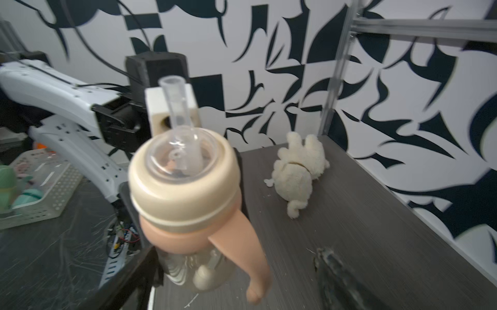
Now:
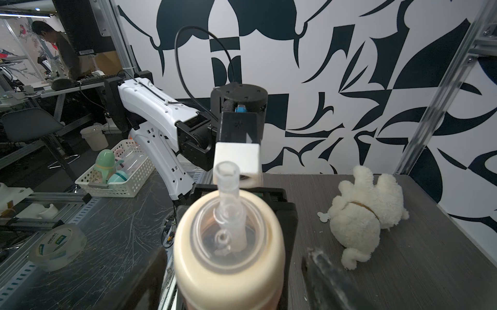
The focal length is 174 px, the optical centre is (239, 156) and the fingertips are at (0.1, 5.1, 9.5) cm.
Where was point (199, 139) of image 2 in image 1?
[125, 120]
